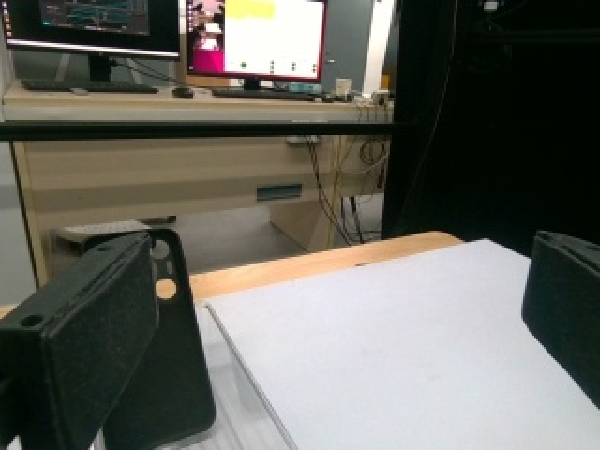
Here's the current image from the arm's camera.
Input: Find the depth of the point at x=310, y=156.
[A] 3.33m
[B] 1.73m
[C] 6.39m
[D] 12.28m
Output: [B] 1.73m
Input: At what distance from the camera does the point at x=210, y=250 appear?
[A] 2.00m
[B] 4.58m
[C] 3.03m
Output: [A] 2.00m
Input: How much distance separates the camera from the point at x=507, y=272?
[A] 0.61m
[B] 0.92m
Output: [A] 0.61m
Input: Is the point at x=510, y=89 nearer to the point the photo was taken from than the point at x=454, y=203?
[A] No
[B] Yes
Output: [B] Yes
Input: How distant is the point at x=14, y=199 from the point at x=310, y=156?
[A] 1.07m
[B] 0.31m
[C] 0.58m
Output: [A] 1.07m
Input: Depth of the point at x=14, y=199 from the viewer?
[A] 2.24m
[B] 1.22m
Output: [B] 1.22m
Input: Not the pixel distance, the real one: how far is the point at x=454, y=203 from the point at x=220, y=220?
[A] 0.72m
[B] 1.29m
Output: [B] 1.29m
